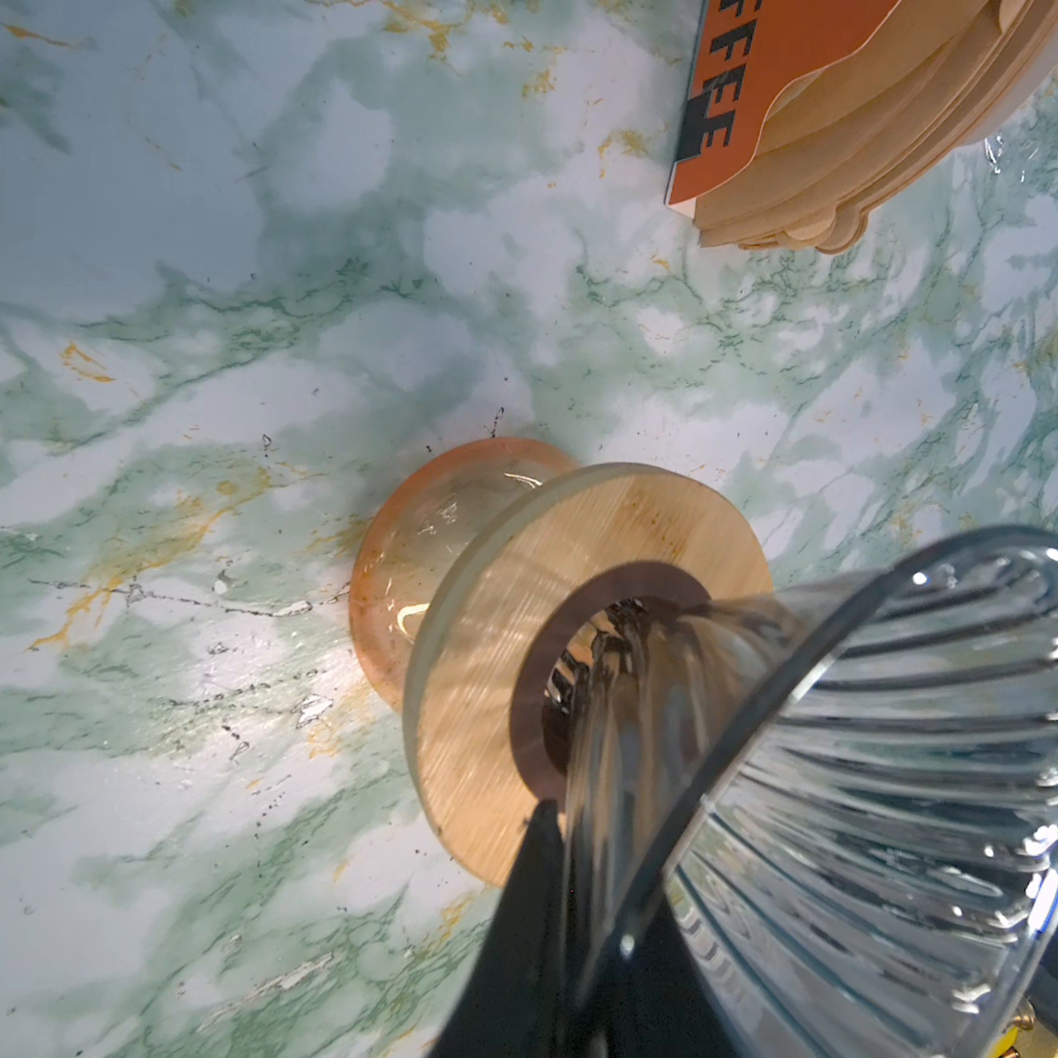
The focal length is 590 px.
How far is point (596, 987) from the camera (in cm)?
6.2
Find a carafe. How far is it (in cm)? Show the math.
Location: (420, 549)
Endpoints: (357, 656), (515, 437)
Apparent size = sqrt((515 - 357)**2 + (656 - 437)**2) = 270 px
True size ~ 9.0 cm
Distance from the camera = focal length * true size / apparent size = 590 * 9.0 / 270 = 19.7 cm
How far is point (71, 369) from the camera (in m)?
0.16
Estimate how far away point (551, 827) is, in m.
0.08
